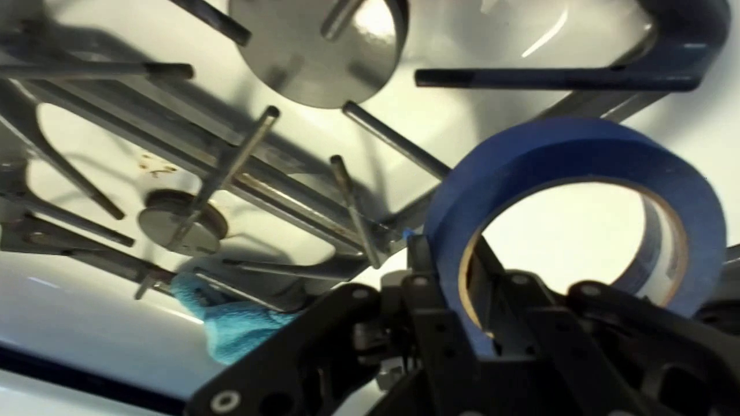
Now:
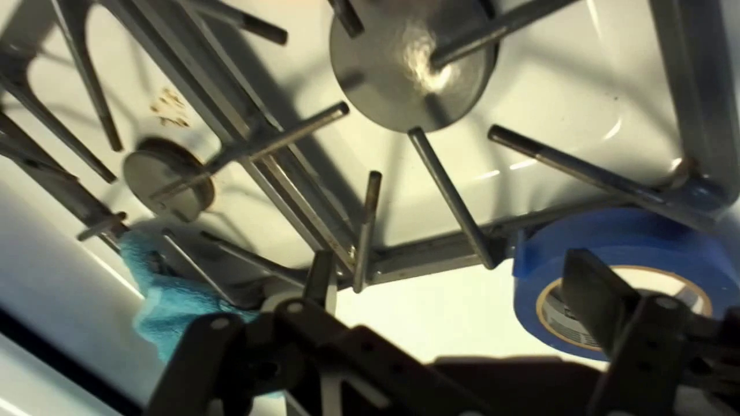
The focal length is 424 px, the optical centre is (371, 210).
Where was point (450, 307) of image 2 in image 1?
hidden
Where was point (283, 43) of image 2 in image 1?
[191, 75]
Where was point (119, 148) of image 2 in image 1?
[122, 216]
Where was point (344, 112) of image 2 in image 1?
[275, 115]
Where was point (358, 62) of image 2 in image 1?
[272, 59]
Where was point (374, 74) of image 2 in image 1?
[292, 64]
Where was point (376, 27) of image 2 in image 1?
[269, 20]
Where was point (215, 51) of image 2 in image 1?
[154, 100]
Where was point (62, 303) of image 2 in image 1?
[150, 353]
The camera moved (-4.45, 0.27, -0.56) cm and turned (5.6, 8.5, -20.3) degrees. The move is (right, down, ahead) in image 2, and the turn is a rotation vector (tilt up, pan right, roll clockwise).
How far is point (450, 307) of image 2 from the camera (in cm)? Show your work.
Same point in image 1: hidden, so can't triangulate
Depth by eye ≈ 32.4 cm
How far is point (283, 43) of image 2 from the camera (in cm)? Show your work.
Same point in image 1: (191, 75)
Lens distortion: small
Corrected for the turn = (191, 75) rotated by (-5.6, -8.5, 20.3) degrees = (175, 45)
Parallax in x = 175 − 283 = -108 px
Pixels from centre = 175 − 371 = -196 px
Depth = (focal length × move right − pixels from centre × move ahead) / parallax = (424 × (-4.45) − (-196) × (-0.56)) / (-108) = (-1886.8 − 109.76) / (-108) = -1996.56 / (-108) = 18.5 cm
